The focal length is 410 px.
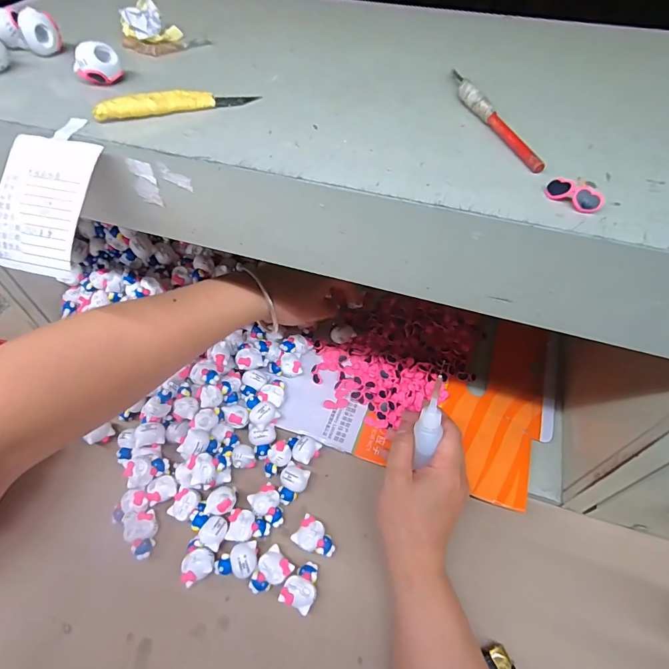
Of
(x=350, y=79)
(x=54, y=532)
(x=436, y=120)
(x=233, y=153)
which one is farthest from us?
(x=54, y=532)

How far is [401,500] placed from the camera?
0.314 metres

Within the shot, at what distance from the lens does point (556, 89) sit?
25.5cm

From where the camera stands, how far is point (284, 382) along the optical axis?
42.9cm

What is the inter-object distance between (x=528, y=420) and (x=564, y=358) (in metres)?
0.095

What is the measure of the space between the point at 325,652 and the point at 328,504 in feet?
0.348

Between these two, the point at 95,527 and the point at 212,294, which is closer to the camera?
the point at 212,294

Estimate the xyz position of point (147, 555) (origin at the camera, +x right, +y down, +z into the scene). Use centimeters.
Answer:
(-15.5, 18.3, 34.0)

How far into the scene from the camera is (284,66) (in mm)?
280

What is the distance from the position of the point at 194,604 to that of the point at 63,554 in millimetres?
122

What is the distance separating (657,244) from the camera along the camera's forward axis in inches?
6.53

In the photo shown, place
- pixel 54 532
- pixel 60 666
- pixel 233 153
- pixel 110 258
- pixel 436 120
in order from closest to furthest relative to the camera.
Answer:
pixel 233 153 → pixel 436 120 → pixel 60 666 → pixel 54 532 → pixel 110 258

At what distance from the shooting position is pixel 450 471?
1.024ft

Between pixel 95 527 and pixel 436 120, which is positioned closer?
pixel 436 120

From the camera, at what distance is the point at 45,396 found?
9.26 inches

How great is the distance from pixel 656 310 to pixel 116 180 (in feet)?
0.927

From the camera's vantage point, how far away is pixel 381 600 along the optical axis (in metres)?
0.327

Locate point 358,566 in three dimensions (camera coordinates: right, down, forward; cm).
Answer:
(2.0, 19.4, 34.3)

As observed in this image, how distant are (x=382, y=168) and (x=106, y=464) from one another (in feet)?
1.209

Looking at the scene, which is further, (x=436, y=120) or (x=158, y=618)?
(x=158, y=618)

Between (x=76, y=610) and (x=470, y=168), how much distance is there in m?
0.419

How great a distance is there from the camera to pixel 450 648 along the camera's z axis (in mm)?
267

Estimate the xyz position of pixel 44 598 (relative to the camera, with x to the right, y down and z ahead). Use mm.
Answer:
(-231, 210, 326)
